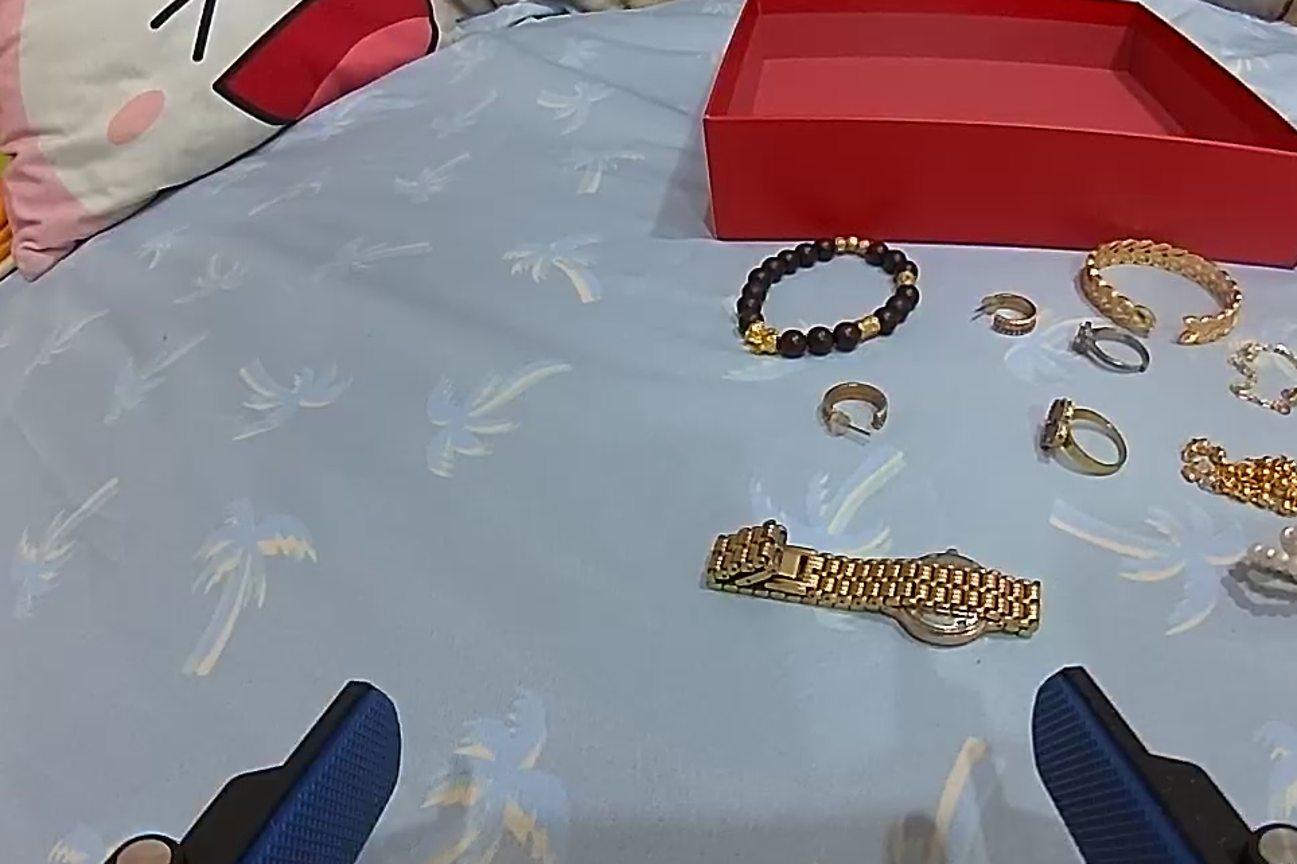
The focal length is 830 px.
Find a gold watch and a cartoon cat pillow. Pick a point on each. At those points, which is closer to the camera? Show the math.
Gold watch: at (876, 582), depth ≈ 17.4 cm
Cartoon cat pillow: at (172, 16), depth ≈ 39.1 cm
Depths: 17.4 < 39.1
Closer to the camera: gold watch
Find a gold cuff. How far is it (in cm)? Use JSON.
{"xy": [1161, 288], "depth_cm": 26.2}
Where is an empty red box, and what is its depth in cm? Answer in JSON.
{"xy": [1004, 164], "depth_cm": 26.4}
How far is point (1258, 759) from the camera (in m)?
0.13
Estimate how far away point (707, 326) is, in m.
0.26
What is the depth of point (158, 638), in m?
0.17
